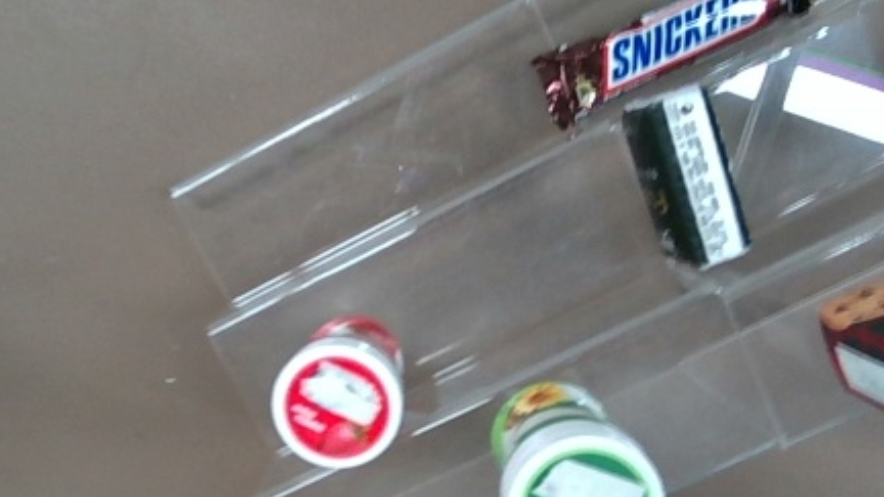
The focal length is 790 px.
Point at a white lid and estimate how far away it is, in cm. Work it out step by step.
Pixel: (338, 393)
Edge pixels: (271, 401), (402, 401)
Size in the image = 402 − 271 = 131 px
True size ≈ 5.5 cm
Depth = focal length × true size / size in the image = 790 × 5.5 / 131 = 33.2 cm
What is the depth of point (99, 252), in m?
0.50
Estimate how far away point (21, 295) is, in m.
0.51
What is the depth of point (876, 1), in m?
0.43
